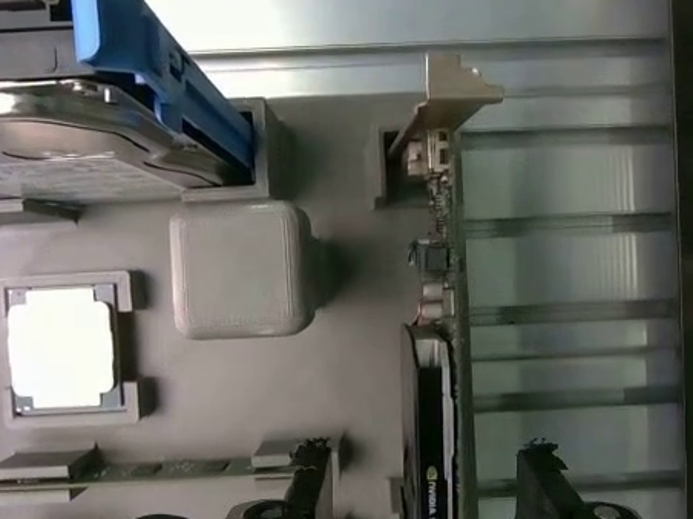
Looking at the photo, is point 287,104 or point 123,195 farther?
point 287,104

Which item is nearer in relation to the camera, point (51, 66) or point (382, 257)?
point (51, 66)

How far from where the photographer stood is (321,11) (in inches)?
10.89

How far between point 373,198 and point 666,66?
0.478 ft

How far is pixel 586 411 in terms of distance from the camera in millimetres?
265

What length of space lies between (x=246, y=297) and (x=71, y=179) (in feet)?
0.354

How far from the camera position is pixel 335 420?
26.8cm

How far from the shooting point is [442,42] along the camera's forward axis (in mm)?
272

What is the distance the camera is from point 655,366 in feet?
0.859

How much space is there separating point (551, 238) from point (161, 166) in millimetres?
168

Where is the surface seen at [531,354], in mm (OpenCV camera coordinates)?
(84, 43, 268)

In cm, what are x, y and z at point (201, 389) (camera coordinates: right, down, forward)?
(-6.4, 5.8, 27.1)

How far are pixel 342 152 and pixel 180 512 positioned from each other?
0.176 m

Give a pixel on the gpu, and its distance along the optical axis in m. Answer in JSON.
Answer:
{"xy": [431, 432], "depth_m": 0.190}

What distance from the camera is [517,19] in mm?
269

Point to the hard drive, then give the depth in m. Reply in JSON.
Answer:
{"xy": [42, 141], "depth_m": 0.151}

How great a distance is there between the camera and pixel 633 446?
262 mm

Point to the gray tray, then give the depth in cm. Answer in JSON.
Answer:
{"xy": [347, 294], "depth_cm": 26.9}

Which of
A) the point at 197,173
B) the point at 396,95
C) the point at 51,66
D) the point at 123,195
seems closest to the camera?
the point at 51,66

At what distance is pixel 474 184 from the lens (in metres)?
0.271
